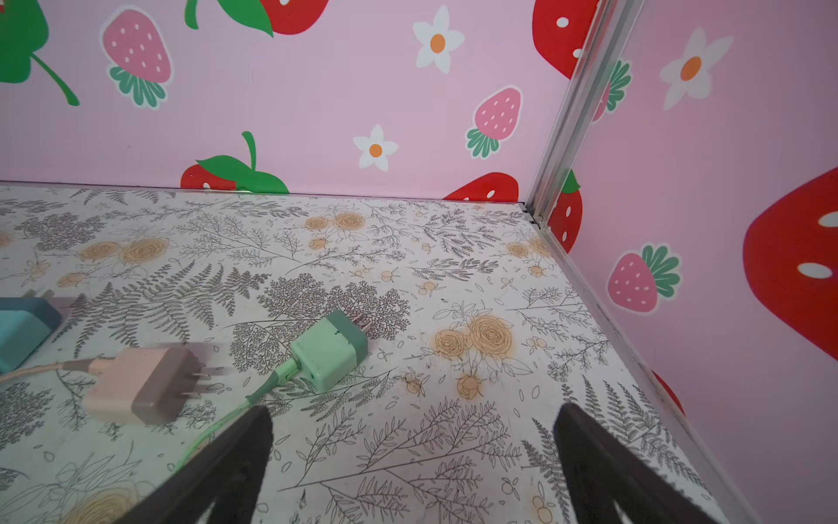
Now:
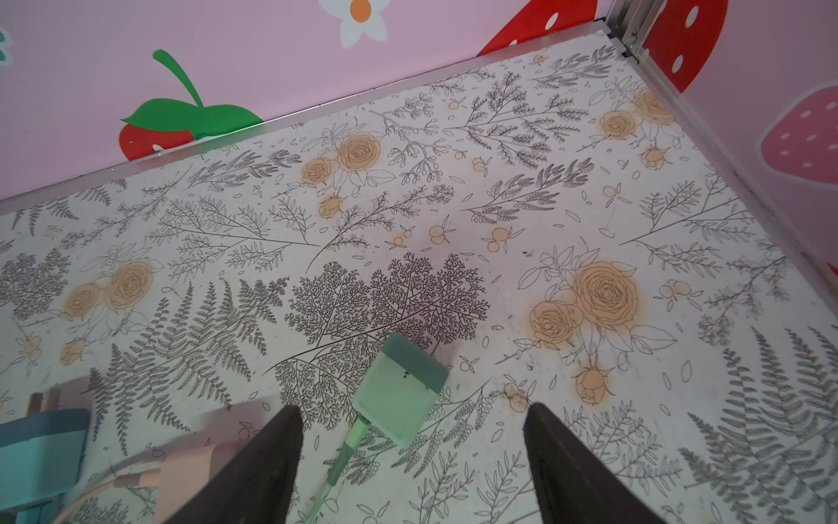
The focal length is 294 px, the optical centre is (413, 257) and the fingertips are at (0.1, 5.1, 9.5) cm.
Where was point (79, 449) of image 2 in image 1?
[37, 343]
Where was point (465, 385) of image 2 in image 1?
[377, 367]
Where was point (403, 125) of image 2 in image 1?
[384, 215]
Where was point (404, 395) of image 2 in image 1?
[331, 344]
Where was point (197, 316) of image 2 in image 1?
[188, 281]
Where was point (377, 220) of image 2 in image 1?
[348, 258]
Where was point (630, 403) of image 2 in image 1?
[493, 403]
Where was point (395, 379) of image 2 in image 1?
[328, 334]
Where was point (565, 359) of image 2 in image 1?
[454, 366]
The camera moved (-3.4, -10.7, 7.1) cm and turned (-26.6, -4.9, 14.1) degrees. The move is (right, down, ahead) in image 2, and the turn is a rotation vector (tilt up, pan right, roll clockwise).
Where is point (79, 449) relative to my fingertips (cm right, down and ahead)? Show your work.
Match in image 1: (37, 343)
Lens distortion: small
Without the rotation = (37, 343) rotated by (26.6, 4.9, -14.1) degrees = (133, 276)
Shift in y = 276 - 449 = -173 px
Pixels from centre = 276 - 257 = 19 px
Depth = (focal length * move down - pixels from centre * move ahead) / shift = (294 * (-10.7) - 19 * 7.1) / (-173) = (-3145.8 - 134.9) / (-173) = -3280.7 / (-173) = 19.0 cm
Right of the camera ~ -21.7 cm
Down from the camera ~ 11.6 cm
Offset = (right, down, depth) - fingertips = (-21.7, 11.6, 19.0) - (0.1, 5.1, 9.5) = (-21.8, 6.5, 9.5) cm
Between the fingers? no
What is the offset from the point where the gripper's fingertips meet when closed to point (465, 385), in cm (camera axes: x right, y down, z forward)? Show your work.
Match in image 1: (377, 367)
Lens distortion: small
Without the rotation = (377, 367) rotated by (26.6, 4.9, -14.1) degrees = (414, 229)
Shift in y = 229 - 385 = -156 px
Pixels from centre = 229 - 257 = -28 px
Depth = (focal length * move down - pixels from centre * move ahead) / shift = (294 * (-10.7) - (-28) * 7.1) / (-156) = (-3145.8 - (-198.8)) / (-156) = -2947 / (-156) = 18.9 cm
Right of the camera ~ 3.3 cm
Down from the camera ~ 7.7 cm
Offset = (right, down, depth) - fingertips = (3.3, 7.7, 18.9) - (0.1, 5.1, 9.5) = (3.2, 2.6, 9.4) cm
Between the fingers? no
